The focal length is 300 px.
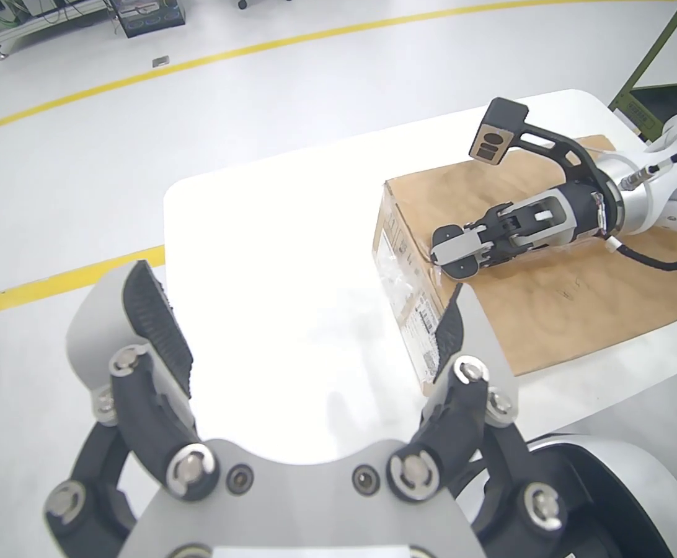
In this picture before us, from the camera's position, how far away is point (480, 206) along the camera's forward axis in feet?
1.14

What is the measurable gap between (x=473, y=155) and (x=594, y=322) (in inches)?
8.04

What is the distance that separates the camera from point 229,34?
198.2 cm

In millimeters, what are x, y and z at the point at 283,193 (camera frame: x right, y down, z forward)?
(-105, -164, 556)

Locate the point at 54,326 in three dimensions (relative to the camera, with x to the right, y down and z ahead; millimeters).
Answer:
(-1127, 194, 1024)

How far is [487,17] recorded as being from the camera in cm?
211.1

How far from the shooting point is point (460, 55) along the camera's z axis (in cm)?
187.0

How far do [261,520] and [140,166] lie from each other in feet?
5.89

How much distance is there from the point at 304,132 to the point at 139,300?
1.64 metres

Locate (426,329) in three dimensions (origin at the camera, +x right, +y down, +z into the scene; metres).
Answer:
(0.097, 0.057, 0.342)

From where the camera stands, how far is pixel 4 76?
1817 millimetres

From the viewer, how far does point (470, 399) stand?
83mm

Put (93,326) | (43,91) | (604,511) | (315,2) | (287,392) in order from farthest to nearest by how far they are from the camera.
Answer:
(315,2) > (43,91) > (604,511) > (287,392) > (93,326)

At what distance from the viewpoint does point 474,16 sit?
211.5 centimetres

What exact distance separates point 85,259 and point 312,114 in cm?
135.1

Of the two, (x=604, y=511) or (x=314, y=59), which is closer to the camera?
(x=604, y=511)

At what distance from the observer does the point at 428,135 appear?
616mm

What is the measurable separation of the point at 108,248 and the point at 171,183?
16.74 inches

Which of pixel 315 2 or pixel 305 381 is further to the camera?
pixel 315 2

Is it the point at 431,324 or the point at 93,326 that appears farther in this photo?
the point at 431,324

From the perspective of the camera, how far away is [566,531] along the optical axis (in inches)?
25.61

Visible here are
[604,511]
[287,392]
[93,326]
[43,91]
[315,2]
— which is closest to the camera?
[93,326]

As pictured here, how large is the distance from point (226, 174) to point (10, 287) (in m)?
1.34
